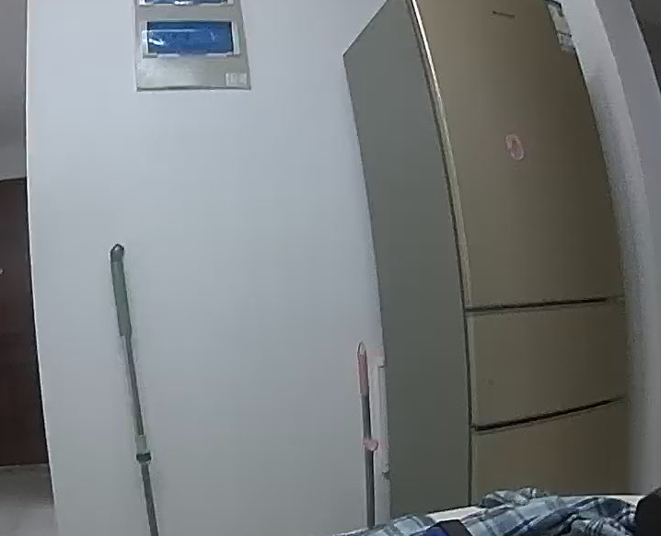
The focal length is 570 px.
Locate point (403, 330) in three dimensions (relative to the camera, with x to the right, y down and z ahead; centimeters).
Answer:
(19.8, 16.1, 150.3)

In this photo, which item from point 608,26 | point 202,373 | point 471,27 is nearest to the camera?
point 471,27

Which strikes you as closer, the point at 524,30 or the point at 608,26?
the point at 524,30

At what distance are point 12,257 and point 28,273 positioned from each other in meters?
0.18

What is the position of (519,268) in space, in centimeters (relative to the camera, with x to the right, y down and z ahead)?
(43.0, -1.2, 123.2)

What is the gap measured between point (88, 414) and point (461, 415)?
932 millimetres

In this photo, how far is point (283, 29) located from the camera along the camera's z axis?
1.67 m

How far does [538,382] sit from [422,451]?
0.38 meters

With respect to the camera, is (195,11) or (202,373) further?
(195,11)

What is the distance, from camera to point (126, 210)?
1440 mm

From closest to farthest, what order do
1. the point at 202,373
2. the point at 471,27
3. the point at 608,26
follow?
the point at 471,27 < the point at 202,373 < the point at 608,26

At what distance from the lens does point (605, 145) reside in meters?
1.66

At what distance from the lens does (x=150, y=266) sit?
4.731 feet

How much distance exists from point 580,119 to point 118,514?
5.308 ft

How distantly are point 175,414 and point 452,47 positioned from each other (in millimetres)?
1160

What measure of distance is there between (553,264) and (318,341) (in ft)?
2.23

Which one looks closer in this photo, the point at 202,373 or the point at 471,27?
the point at 471,27

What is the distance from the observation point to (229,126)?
1570mm

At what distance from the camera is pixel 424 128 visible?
51.12 inches

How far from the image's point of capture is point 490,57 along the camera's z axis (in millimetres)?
1282

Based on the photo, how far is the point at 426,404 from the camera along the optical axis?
1.39 m

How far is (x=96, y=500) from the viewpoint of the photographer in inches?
51.16

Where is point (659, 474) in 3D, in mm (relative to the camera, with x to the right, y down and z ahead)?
(1076, 566, 1474)
